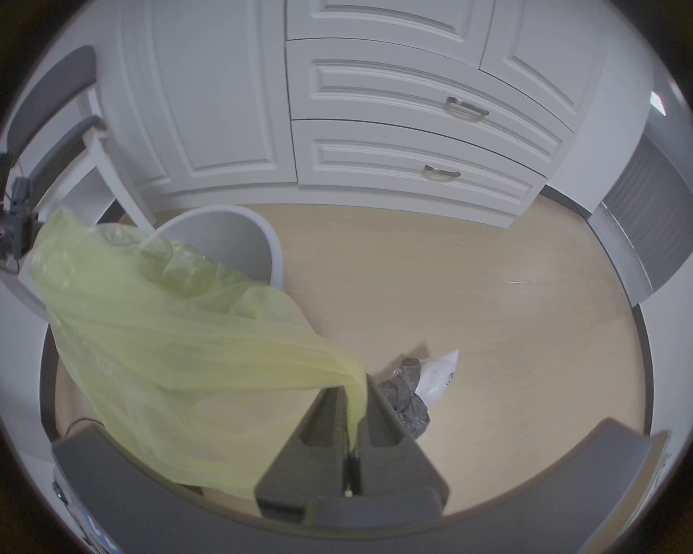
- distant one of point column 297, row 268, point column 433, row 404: point column 297, row 268
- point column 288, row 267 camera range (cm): 44.2
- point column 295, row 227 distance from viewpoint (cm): 51.7
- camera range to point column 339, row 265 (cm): 45.3
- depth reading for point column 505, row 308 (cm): 41.4
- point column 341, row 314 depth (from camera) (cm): 38.8
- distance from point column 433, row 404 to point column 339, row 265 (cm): 36.2
